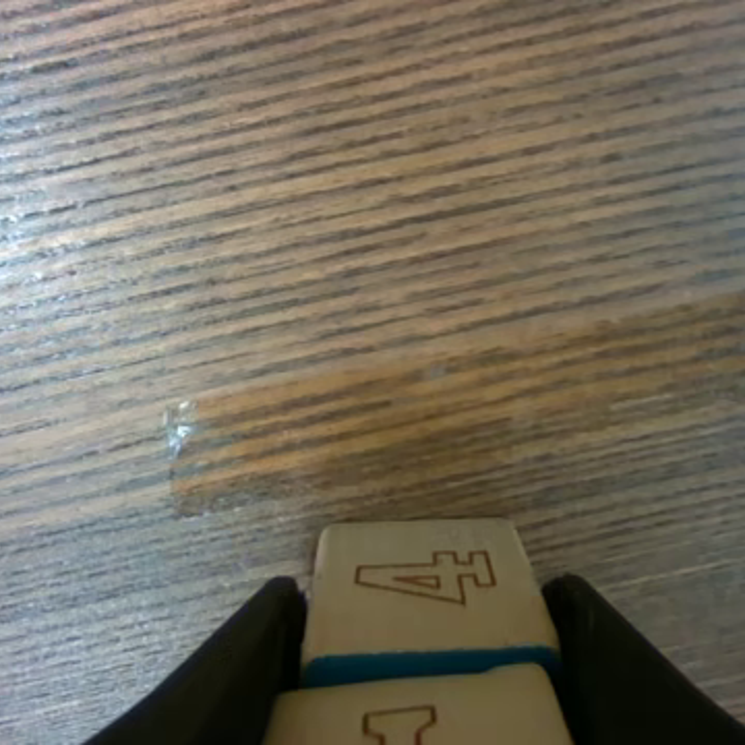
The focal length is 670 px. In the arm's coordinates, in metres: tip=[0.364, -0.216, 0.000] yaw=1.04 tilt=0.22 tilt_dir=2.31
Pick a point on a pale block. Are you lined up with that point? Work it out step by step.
Pale block: pixel (493, 706)
Spot straight below the gripper: (423, 569)
Offset right in the picture ≈ 0.006 m
Offset up in the picture ≈ 0.006 m (measured parallel to the ground, though from here the point appears below the landing spot)
Picture right, in the arm's axes = (cos(yaw), sin(yaw)) = (cos(1.04), sin(1.04)) = (0.506, 0.862)
Picture up, in the arm's axes = (-sin(yaw), cos(yaw)) = (-0.862, 0.506)
Move = offset right * picture right + offset up * picture up = 0.006 * (0.506, 0.862) + 0.006 * (-0.862, 0.506) = (-0.002, 0.008) m
Target = tip + move = (0.364, -0.216) + (-0.002, 0.008) = (0.362, -0.208) m
Length of the move = sqrt((-0.002)^2 + 0.008^2) = 0.008 m
Lined up (within 0.02 m)? 0.008 < 0.02, so yes
